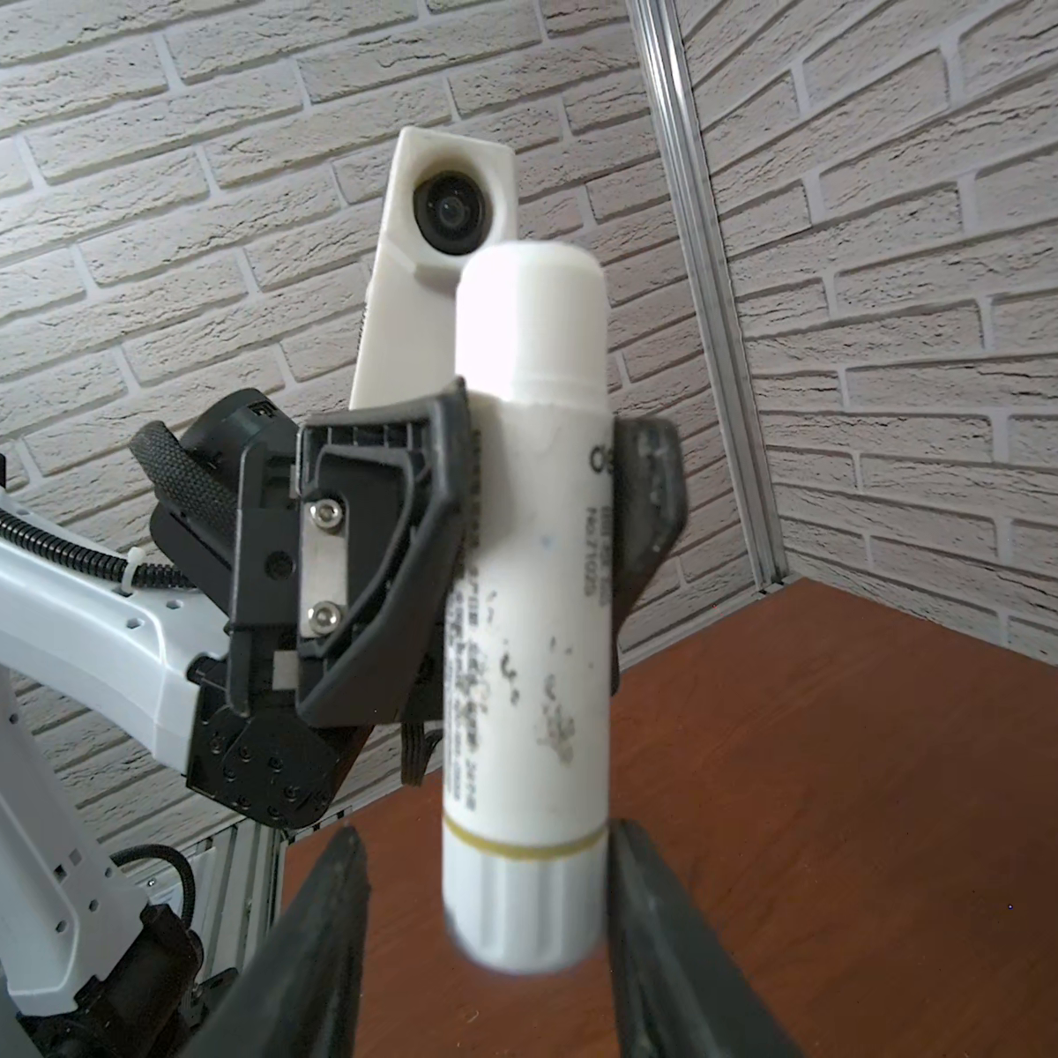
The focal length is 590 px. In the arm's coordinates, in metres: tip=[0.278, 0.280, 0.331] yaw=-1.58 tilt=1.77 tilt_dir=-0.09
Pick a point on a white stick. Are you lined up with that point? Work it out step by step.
White stick: at (529, 622)
Where the gripper would land if lowered straight down: (476, 855)
Offset right in the image ≈ 0.020 m
Offset up in the image ≈ -0.005 m (as if seen from straight overhead; perspective puts the point's pixel above the landing spot)
Image right, in the arm's axes = (cos(yaw), sin(yaw)) = (cos(-1.58), sin(-1.58)) = (-0.009, -1.000)
Image up, in the arm's axes = (-sin(yaw), cos(yaw)) = (1.000, -0.009)
Move = offset right · image right + offset up · image up = 0.020 · (-0.009, -1.000) + (-0.005) · (1.000, -0.009) = (-0.005, -0.020) m
Target = tip + move = (0.278, 0.280) + (-0.005, -0.020) = (0.273, 0.260) m
Distance to move = √((-0.005)² + (-0.020)²) = 0.021 m
Lined up (within 0.02 m)? 0.021 ≥ 0.02, so no
